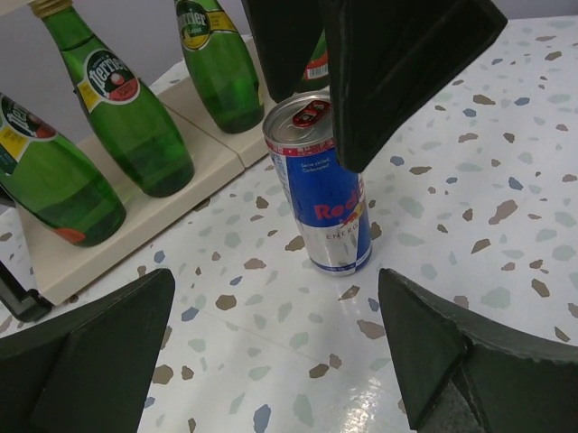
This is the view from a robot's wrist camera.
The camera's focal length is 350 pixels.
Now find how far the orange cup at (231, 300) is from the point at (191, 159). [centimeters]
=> No orange cup in view, so I can't say.
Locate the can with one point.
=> (321, 194)
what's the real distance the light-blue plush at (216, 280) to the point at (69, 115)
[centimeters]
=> I can't answer that: there isn't a light-blue plush in the photo.
